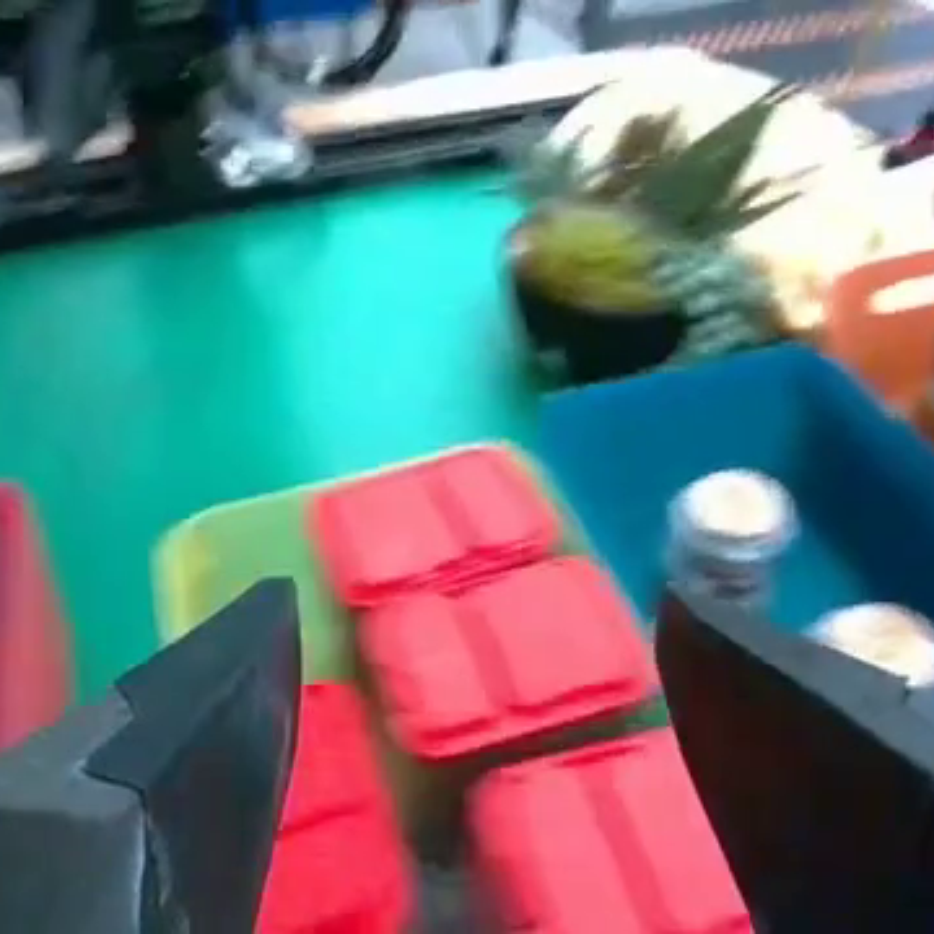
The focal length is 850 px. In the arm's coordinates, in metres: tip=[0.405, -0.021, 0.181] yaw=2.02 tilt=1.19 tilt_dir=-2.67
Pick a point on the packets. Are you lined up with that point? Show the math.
Packets: at (473, 585)
Where the gripper would land if lowered straight down: (488, 890)
Error right in the image ≈ 0.001 m
Error up in the image ≈ 0.081 m
Image right, in the arm's axes = (cos(yaw), sin(yaw)) = (cos(2.02), sin(2.02)) = (-0.434, 0.901)
Image up, in the arm's axes = (-sin(yaw), cos(yaw)) = (-0.901, -0.434)
Move = error right · image right + error up · image up = 0.001 · (-0.434, 0.901) + 0.081 · (-0.901, -0.434) = (-0.073, -0.034) m
New position = tip + move = (0.405, -0.021) + (-0.073, -0.034) = (0.332, -0.055) m
Length of the move = √((-0.073)² + (-0.034)²) = 0.081 m
Lined up (within 0.02 m)? 0.081 ≥ 0.02, so no
